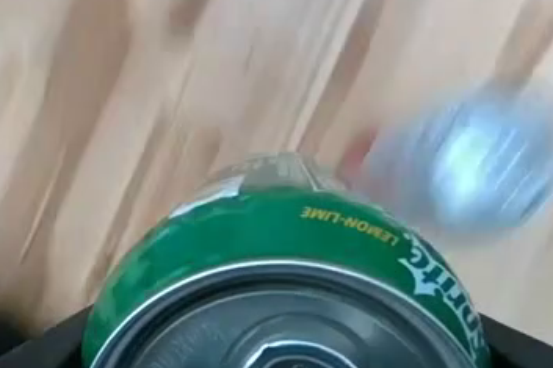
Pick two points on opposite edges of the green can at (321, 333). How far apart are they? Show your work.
Physical size ≈ 5.9 cm
Edge pixels: (84, 335), (481, 332)
Size in the image = √((481 − 84)² + (335 − 332)²) = 397 px
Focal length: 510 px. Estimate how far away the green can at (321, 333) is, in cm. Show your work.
Depth = focal length × physical size / size in the image = 510 × 5.9 / 397 = 7.6 cm
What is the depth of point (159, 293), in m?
0.070
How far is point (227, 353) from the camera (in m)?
0.071
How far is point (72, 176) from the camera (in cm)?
30.4
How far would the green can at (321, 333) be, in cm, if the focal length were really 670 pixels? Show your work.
Depth = focal length × physical size / size in the image = 670 × 5.9 / 397 = 10.0 cm
